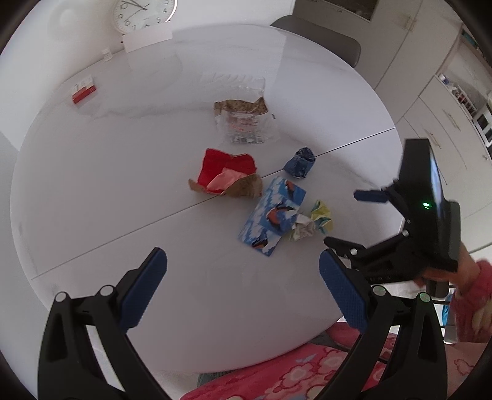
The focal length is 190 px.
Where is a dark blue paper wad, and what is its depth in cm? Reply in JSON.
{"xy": [299, 162], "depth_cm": 26.1}
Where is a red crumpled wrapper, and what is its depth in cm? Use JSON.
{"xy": [226, 172], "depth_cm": 24.6}
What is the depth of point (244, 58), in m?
0.43
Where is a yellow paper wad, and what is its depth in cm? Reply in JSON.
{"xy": [321, 215], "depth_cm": 23.5}
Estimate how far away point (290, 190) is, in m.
0.24
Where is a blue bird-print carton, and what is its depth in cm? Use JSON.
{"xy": [273, 212], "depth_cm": 21.8}
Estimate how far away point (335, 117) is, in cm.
35.9
